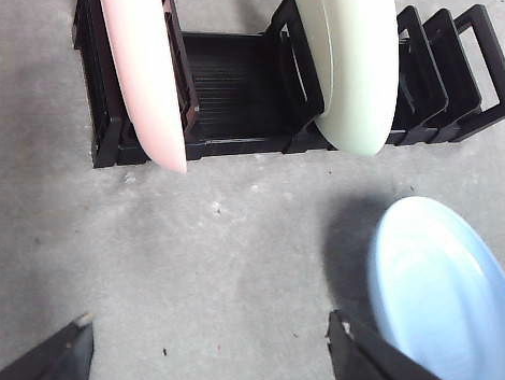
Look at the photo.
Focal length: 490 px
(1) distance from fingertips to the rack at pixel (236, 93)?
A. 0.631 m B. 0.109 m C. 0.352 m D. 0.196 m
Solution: C. 0.352 m
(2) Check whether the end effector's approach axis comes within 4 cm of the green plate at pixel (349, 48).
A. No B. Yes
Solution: A. No
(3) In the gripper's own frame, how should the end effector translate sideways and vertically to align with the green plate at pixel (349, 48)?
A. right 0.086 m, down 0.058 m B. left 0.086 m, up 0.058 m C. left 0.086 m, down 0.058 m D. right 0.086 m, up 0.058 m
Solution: D. right 0.086 m, up 0.058 m
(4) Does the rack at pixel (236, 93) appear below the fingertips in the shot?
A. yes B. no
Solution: B. no
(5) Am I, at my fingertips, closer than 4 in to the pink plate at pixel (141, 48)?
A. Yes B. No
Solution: B. No
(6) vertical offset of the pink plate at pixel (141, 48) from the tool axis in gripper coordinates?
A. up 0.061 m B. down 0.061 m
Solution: A. up 0.061 m
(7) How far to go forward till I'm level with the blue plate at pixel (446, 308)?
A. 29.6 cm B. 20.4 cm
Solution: A. 29.6 cm
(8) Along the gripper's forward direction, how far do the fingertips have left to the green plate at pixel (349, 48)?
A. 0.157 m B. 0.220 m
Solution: B. 0.220 m
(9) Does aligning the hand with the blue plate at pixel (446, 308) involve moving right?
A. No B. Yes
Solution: B. Yes
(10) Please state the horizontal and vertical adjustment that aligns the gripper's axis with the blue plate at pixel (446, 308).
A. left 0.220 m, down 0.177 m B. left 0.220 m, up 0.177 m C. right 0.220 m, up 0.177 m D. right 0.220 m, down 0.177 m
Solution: D. right 0.220 m, down 0.177 m
